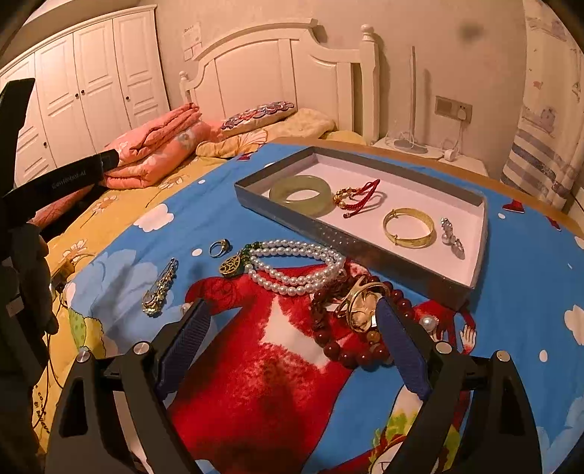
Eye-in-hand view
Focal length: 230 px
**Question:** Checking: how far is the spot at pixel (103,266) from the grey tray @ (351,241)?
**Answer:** ~32.0 cm

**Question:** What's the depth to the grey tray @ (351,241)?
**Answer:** ~19.5 cm

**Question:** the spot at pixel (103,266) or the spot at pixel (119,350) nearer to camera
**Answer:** the spot at pixel (119,350)

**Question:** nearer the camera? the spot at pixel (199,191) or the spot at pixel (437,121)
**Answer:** the spot at pixel (199,191)

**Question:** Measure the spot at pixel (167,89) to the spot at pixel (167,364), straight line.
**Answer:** ~250.9 cm

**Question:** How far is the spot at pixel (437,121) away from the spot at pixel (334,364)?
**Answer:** ~108.1 cm

